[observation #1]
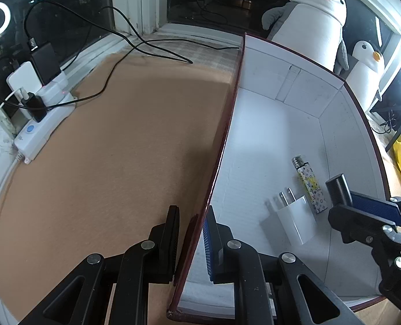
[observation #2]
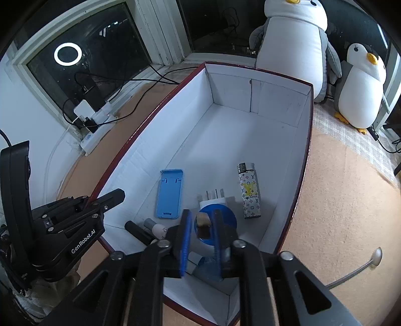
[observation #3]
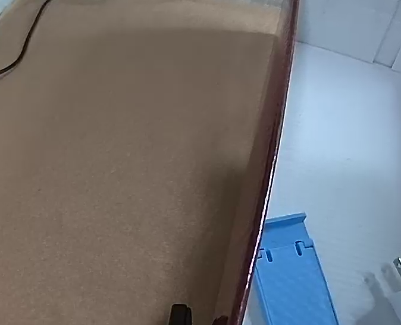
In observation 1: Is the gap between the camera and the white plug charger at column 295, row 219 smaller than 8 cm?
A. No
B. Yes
A. No
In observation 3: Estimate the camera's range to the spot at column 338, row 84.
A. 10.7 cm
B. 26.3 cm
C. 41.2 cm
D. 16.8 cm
B. 26.3 cm
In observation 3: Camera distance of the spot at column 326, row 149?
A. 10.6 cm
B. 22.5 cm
B. 22.5 cm
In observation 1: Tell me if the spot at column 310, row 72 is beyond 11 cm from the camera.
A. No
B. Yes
B. Yes
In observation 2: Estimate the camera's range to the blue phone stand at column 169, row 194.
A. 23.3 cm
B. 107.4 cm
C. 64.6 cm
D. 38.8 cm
A. 23.3 cm
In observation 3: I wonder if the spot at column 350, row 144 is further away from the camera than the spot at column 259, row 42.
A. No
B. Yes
A. No
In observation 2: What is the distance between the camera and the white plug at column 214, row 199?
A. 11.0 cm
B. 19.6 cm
B. 19.6 cm
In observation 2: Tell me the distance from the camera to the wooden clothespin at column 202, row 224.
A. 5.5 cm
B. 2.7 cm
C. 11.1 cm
C. 11.1 cm
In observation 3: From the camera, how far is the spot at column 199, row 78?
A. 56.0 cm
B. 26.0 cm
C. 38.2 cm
B. 26.0 cm
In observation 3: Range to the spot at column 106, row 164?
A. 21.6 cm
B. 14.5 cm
A. 21.6 cm
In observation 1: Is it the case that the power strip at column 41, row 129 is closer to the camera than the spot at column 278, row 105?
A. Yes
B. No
A. Yes
